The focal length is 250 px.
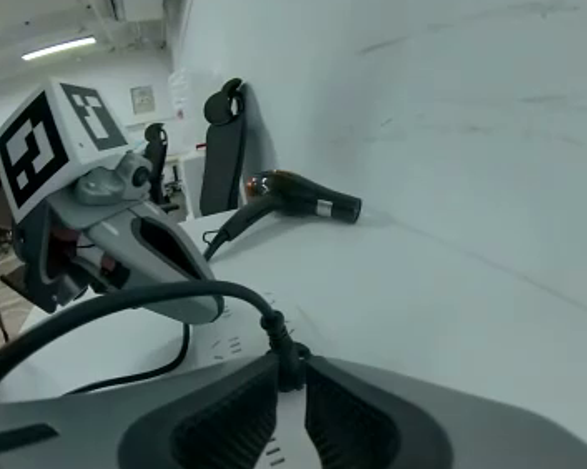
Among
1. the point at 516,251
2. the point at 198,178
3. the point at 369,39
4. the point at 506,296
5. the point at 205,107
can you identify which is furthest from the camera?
the point at 198,178

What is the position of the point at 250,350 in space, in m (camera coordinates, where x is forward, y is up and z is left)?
(0.180, -0.088, 0.033)

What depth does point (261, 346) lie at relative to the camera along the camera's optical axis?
0.180 metres

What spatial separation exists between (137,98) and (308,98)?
5282 millimetres

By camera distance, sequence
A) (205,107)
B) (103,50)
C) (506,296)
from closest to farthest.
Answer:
(506,296) < (205,107) < (103,50)

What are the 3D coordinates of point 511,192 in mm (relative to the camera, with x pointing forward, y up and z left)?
(240, 51, -259)

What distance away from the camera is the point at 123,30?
321.8 centimetres

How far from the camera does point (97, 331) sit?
0.236m

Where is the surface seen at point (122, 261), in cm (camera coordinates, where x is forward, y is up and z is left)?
(14.1, -1.7, 10.8)

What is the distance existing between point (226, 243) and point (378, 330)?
292 millimetres

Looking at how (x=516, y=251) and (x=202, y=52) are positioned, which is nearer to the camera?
(x=516, y=251)

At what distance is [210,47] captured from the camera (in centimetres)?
134.6

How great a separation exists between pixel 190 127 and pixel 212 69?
0.449 metres

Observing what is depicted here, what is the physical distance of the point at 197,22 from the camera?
1566 millimetres

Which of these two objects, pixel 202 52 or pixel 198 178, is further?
pixel 202 52

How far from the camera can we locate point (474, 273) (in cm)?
26.7

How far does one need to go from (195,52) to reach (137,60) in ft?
11.564

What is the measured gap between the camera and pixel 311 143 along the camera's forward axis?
0.623 meters

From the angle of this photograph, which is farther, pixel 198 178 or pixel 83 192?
pixel 198 178

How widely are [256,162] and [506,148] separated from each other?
92.8 cm

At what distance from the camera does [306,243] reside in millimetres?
393

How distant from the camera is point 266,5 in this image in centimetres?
61.8

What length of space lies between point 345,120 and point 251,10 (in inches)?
26.13
